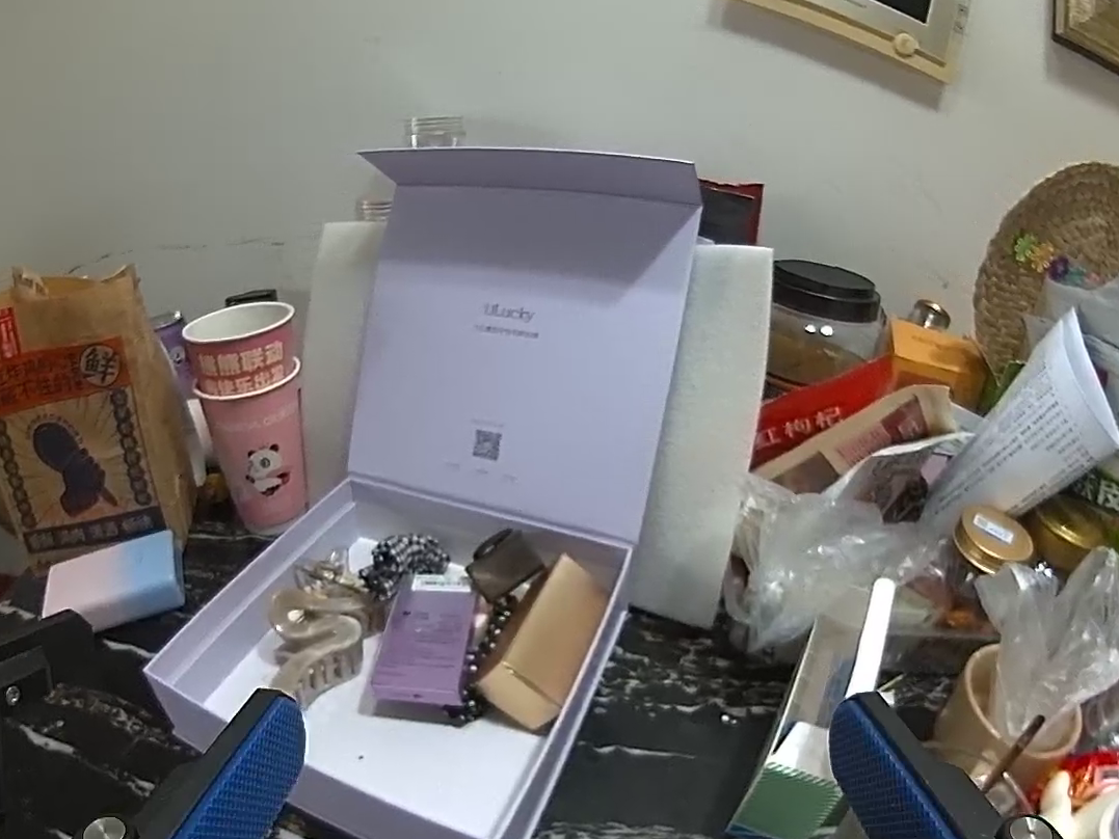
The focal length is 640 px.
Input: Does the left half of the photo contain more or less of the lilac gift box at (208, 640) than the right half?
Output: more
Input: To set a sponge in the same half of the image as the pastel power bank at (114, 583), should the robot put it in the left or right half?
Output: left
